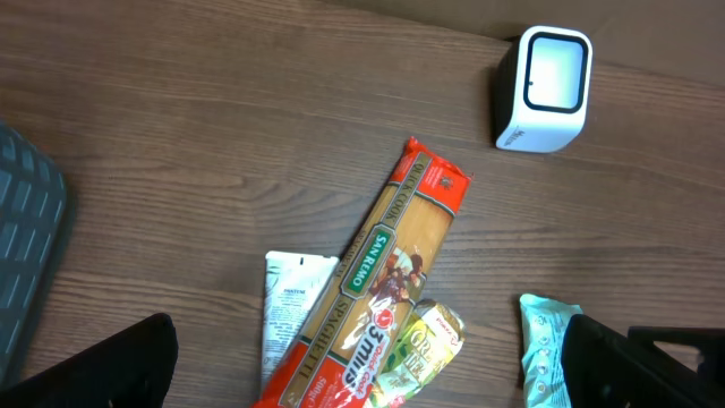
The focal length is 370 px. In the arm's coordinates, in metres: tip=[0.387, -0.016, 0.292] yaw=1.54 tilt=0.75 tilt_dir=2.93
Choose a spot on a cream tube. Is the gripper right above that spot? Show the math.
Cream tube: at (298, 271)
Going straight down, the gripper lands at: (318, 317)
Gap right in the picture: about -0.020 m
Gap up in the picture: about 0.043 m
Picture right, in the arm's axes = (cos(yaw), sin(yaw)) = (cos(1.54), sin(1.54)) = (0.031, 1.000)
Picture up, in the arm's axes = (-sin(yaw), cos(yaw)) = (-1.000, 0.031)
Move = gap right * picture right + gap up * picture up = -0.020 * (0.031, 1.000) + 0.043 * (-1.000, 0.031) = (-0.044, -0.019) m
New position = tip + move = (0.387, -0.016) + (-0.044, -0.019) = (0.343, -0.035) m
Length of the move = sqrt((-0.044)^2 + (-0.019)^2) = 0.048 m
Lined up (within 0.02 m)? 0.048 >= 0.02, so no
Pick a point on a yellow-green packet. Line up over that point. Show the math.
Yellow-green packet: at (428, 343)
Going straight down, the gripper lands at: (318, 317)
Gap right in the picture: about 0.104 m
Gap up in the picture: about -0.024 m
Picture right, in the arm's axes = (cos(yaw), sin(yaw)) = (cos(1.54), sin(1.54)) = (0.031, 1.000)
Picture up, in the arm's axes = (-sin(yaw), cos(yaw)) = (-1.000, 0.031)
Move = gap right * picture right + gap up * picture up = 0.104 * (0.031, 1.000) + (-0.024) * (-1.000, 0.031) = (0.027, 0.103) m
New position = tip + move = (0.387, -0.016) + (0.027, 0.103) = (0.414, 0.087) m
Length of the move = sqrt(0.027^2 + 0.103^2) = 0.106 m
Lined up before the move (within 0.02 m)? 0.106 >= 0.02, so no
